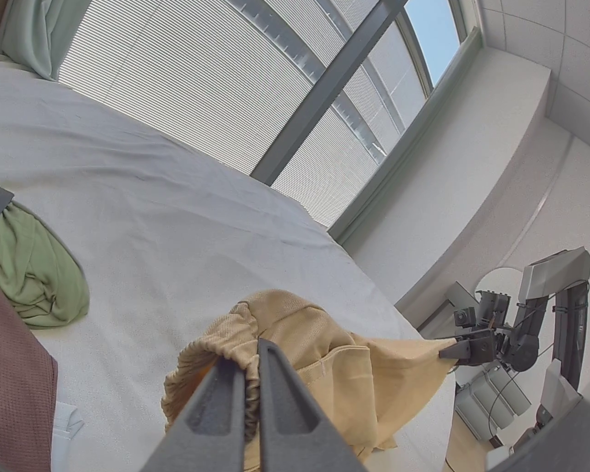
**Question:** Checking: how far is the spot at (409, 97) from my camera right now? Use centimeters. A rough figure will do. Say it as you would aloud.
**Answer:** one hundred eighty-nine centimetres

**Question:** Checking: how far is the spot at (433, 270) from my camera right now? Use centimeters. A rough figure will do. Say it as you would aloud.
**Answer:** two hundred nine centimetres

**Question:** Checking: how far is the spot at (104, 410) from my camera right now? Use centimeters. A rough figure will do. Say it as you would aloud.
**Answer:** thirteen centimetres

